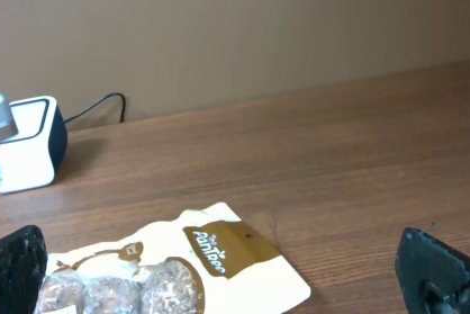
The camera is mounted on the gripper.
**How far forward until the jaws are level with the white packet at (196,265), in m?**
About 0.14 m along the axis.

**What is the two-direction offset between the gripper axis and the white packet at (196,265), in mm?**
The in-plane displacement from the gripper axis to the white packet at (196,265) amounts to 21 mm left and 163 mm down.

